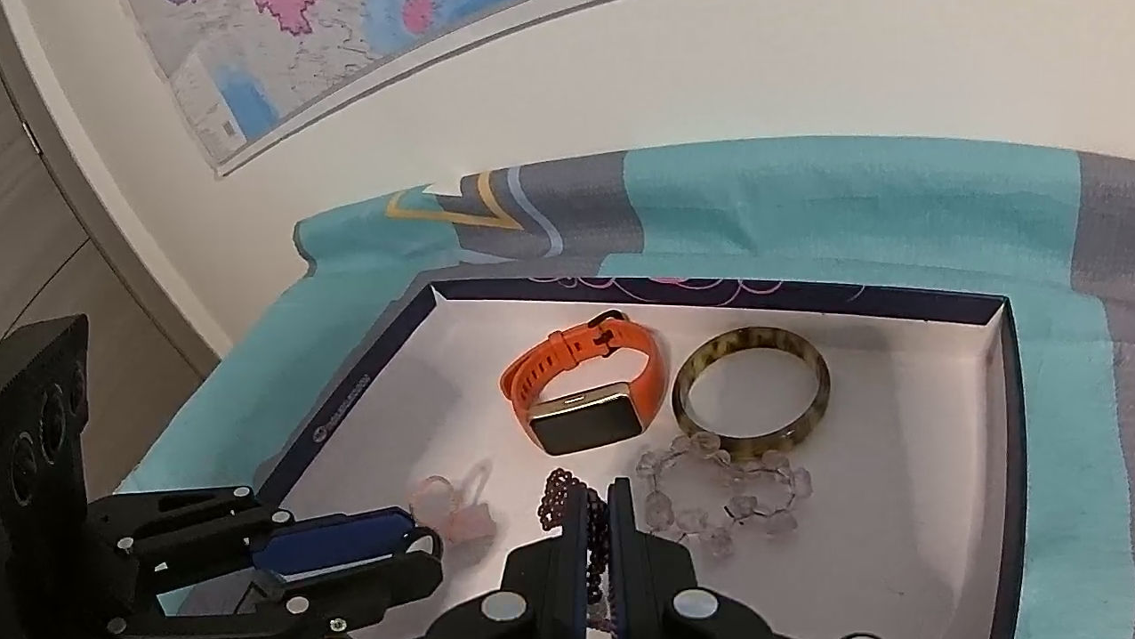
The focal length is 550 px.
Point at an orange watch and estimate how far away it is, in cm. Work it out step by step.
Pixel: (606, 415)
Edges: (516, 415), (663, 357)
Size in the image = sqrt((663 - 516)^2 + (415 - 357)^2) = 158 px
Physical size ≈ 6.3 cm
Distance = focal length * physical size / size in the image = 550 * 6.3 / 158 = 21.9 cm
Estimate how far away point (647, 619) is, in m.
0.078
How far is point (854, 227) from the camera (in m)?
0.252
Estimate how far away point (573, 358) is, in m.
0.253
